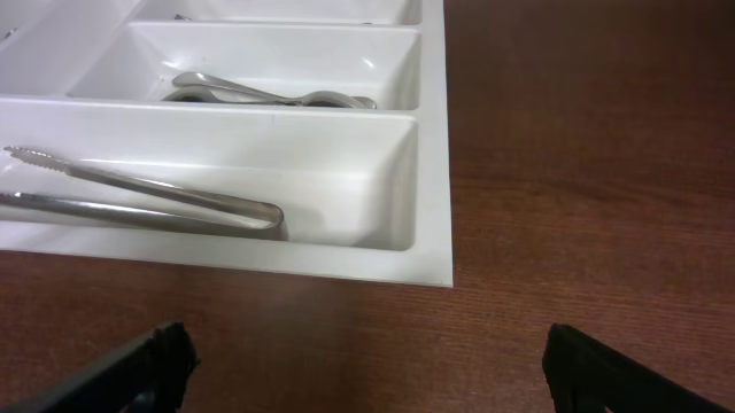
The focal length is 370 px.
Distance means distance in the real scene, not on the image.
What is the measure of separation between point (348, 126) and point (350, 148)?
16 millimetres

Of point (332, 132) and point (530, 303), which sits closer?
point (530, 303)

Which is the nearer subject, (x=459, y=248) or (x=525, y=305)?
(x=525, y=305)

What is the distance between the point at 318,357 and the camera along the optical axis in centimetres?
19.3

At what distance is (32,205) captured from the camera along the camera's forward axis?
0.251 metres

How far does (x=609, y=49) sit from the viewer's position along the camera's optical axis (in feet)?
1.141

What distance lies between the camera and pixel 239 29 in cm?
30.1

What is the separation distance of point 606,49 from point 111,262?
0.442 metres

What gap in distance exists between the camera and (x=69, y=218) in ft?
0.810

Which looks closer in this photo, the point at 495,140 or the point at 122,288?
the point at 122,288

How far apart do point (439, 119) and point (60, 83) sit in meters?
0.337

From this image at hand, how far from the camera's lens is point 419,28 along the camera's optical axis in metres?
0.283

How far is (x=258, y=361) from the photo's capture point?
0.192 meters

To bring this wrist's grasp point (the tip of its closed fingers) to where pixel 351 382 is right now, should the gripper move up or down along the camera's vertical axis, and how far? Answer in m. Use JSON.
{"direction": "down", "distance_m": 0.054}

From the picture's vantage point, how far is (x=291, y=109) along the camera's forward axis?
0.233m

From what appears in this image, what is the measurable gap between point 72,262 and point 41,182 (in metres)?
0.082

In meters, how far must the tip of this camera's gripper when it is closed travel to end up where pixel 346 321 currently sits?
0.113

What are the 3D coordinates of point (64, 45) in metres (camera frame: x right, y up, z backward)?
(-0.269, 0.144, -0.331)

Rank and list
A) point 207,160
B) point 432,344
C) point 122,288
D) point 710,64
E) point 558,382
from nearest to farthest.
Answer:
point 558,382
point 432,344
point 122,288
point 207,160
point 710,64

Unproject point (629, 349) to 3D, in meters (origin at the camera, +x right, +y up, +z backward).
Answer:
(0.137, -0.075, -0.191)

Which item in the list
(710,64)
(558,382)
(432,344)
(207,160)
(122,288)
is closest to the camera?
(558,382)

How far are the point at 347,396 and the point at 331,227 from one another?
0.096m

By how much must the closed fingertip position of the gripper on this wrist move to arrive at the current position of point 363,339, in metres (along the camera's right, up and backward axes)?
(0.000, -0.036, -0.103)

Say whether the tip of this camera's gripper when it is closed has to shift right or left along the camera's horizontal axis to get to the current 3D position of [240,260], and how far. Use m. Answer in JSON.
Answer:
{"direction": "left", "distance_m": 0.056}

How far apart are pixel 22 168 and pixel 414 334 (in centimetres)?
30.9

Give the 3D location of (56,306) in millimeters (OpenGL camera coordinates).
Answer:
(-176, -59, -212)

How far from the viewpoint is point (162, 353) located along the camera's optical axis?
83 millimetres
